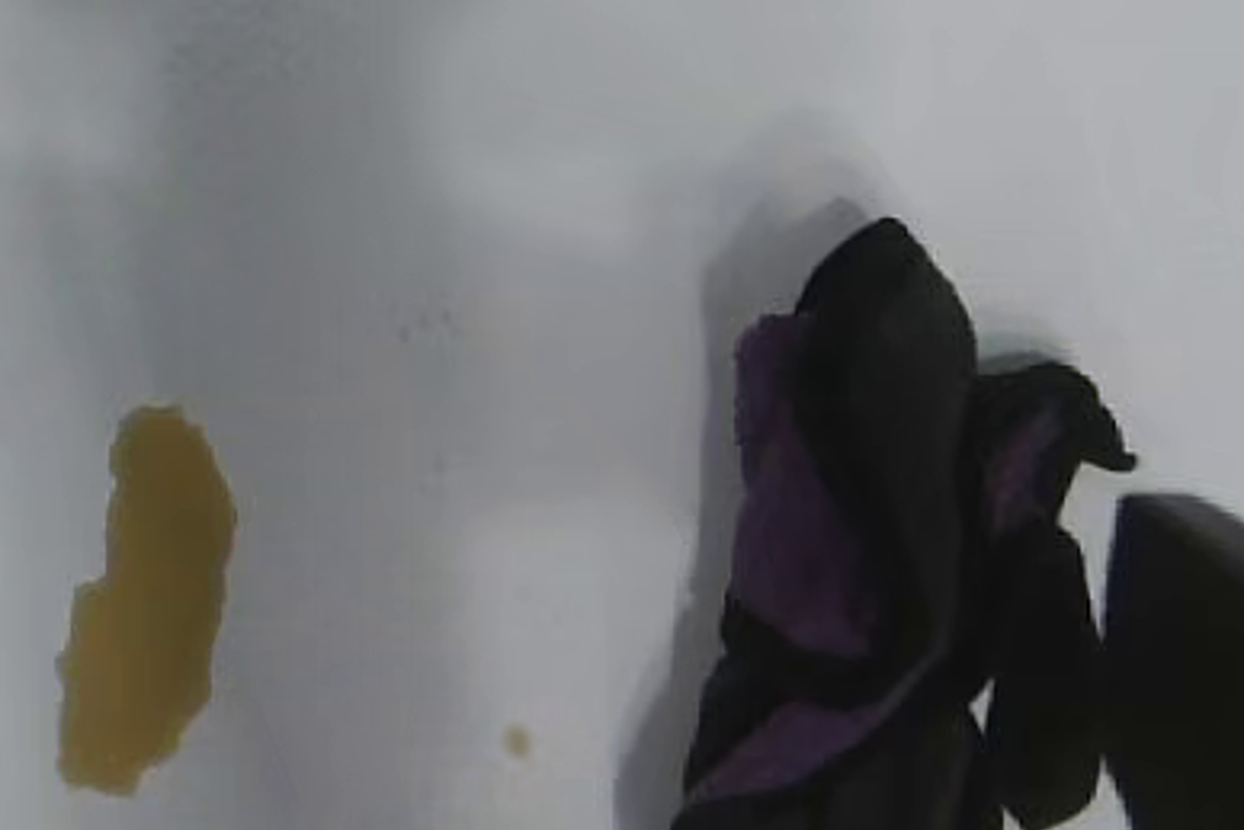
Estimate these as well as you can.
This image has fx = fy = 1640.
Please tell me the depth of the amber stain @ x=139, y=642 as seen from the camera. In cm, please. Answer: 32.9 centimetres
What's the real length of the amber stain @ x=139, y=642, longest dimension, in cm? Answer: 7.7 centimetres
